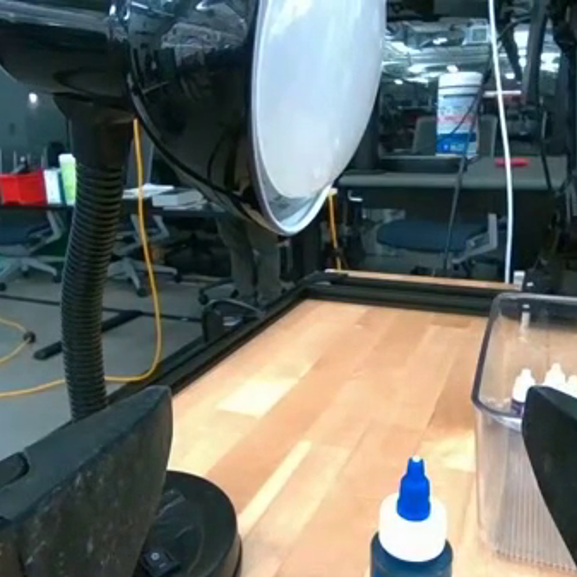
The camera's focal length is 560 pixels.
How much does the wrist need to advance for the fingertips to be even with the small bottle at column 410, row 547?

The small bottle at column 410, row 547: 7.5 cm.

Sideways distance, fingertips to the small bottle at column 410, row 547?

3.1 cm right, more or less.

